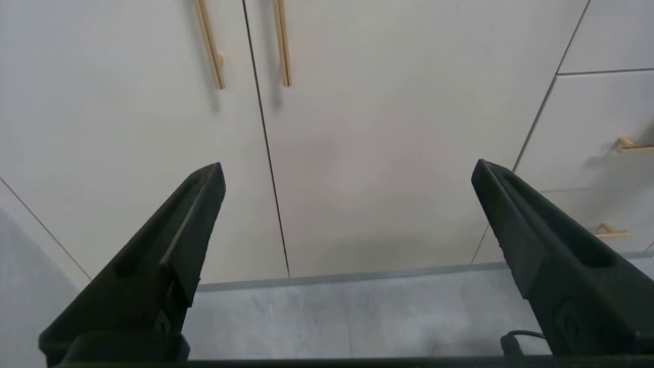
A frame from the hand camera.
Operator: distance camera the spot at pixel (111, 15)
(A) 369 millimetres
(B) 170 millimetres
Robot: A
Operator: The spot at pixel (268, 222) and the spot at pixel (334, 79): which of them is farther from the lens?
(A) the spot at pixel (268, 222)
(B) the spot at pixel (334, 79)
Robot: A
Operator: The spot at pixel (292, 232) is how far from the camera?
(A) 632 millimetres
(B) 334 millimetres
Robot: A
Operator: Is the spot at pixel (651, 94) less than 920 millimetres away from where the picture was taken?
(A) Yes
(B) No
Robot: A
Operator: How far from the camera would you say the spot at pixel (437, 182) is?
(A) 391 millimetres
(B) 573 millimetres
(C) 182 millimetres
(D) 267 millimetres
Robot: B
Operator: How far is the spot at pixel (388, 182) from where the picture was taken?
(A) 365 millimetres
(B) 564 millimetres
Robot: B
